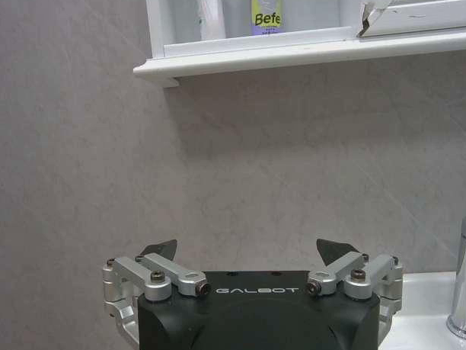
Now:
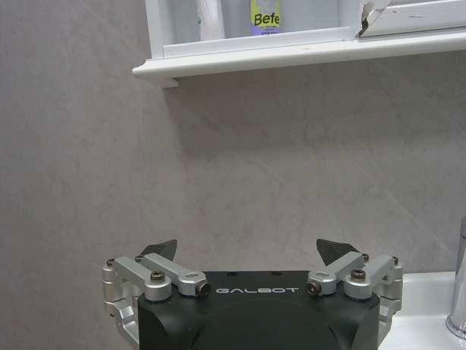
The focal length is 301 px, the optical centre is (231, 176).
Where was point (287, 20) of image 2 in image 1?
[288, 20]
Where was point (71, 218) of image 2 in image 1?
[72, 218]
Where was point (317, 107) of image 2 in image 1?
[318, 107]
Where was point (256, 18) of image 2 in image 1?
[257, 18]
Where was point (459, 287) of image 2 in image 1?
[460, 287]
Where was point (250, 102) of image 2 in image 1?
[251, 102]
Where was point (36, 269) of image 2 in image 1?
[36, 269]
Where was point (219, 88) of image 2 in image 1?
[220, 88]
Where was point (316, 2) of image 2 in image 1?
[316, 2]
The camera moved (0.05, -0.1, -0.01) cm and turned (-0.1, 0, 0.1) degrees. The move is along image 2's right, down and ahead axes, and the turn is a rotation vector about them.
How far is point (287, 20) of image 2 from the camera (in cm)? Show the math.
Match in image 1: (288, 20)
Lens distortion: small
With the camera's turn undone = (288, 20) rotated by (0.1, 0, -0.1) degrees = (288, 19)
Shift in x = 288 - 287 = 1 px, too small to triangulate
Depth: about 48.7 cm
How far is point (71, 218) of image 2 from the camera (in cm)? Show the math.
Match in image 1: (72, 218)
Lens distortion: small
With the camera's turn undone = (72, 218) rotated by (0.1, 0, -0.1) degrees = (72, 218)
Shift in x = 72 - 71 = 1 px, too small to triangulate
Depth: about 57.5 cm
